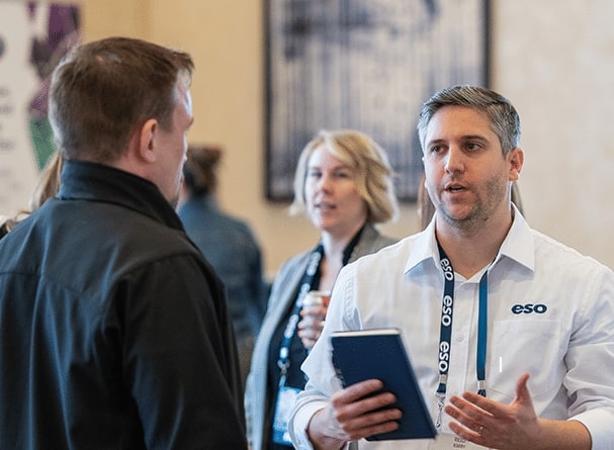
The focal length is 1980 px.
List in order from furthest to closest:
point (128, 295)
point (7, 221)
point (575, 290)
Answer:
point (7, 221) > point (575, 290) > point (128, 295)

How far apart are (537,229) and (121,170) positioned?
7523 mm

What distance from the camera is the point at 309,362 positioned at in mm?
4754

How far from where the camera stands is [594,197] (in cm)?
1089

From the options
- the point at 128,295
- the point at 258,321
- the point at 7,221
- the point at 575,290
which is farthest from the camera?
the point at 258,321

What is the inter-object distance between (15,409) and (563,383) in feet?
4.27

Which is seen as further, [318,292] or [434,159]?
[318,292]

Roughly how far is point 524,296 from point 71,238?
1.23 meters

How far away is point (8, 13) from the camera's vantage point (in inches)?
464

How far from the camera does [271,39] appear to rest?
12.2 meters

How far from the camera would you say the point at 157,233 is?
3557 millimetres

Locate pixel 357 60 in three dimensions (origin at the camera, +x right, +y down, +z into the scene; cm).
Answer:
(30, -99, 1188)

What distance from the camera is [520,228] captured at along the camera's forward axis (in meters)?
4.59

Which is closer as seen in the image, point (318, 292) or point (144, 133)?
point (144, 133)

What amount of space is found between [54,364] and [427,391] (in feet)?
3.73

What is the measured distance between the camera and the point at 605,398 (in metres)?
4.22

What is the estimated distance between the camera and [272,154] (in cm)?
1227

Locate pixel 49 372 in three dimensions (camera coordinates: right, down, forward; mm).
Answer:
(-463, 265, 3557)

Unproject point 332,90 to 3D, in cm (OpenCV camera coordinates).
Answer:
(15, -82, 1205)

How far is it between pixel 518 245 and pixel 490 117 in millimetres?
314

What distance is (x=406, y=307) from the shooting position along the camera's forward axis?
180 inches

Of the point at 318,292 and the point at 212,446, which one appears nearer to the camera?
the point at 212,446

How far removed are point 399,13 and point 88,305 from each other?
841 cm
